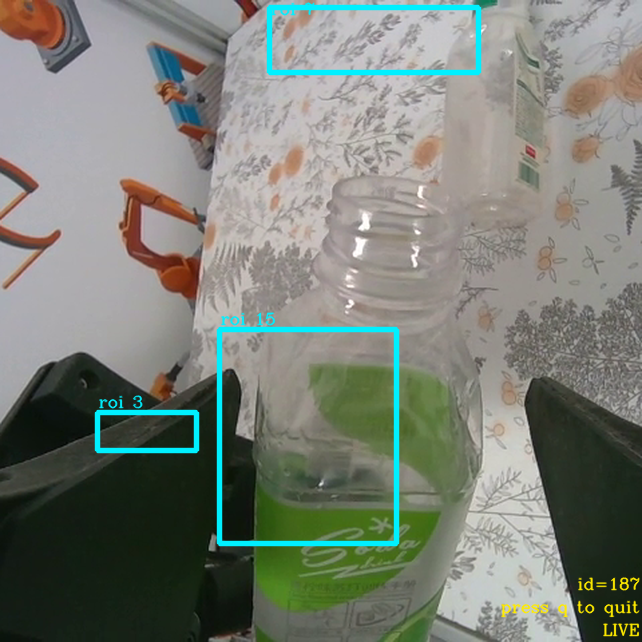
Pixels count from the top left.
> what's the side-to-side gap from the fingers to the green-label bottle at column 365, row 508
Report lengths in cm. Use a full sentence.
The TCP must translate sideways to align with the green-label bottle at column 365, row 508, by 0.3 centimetres left.
